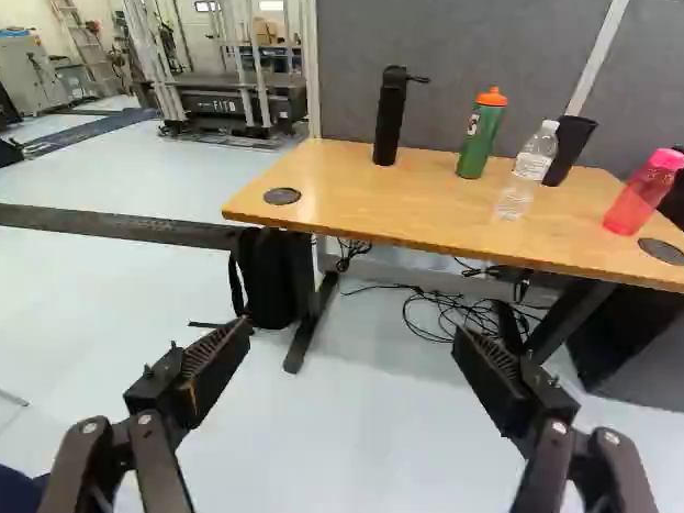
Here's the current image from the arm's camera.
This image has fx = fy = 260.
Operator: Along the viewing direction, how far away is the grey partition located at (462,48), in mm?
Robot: Its depth is about 809 mm.
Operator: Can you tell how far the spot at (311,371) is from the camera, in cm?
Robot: Close to 105.5 cm.
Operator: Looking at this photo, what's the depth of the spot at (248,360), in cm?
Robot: Roughly 108.9 cm from the viewpoint.
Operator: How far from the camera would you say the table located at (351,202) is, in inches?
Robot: Somewhere near 27.5 in.
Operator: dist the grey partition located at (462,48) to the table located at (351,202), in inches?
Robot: Just about 24.2 in.
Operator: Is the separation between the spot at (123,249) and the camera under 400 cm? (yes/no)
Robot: yes
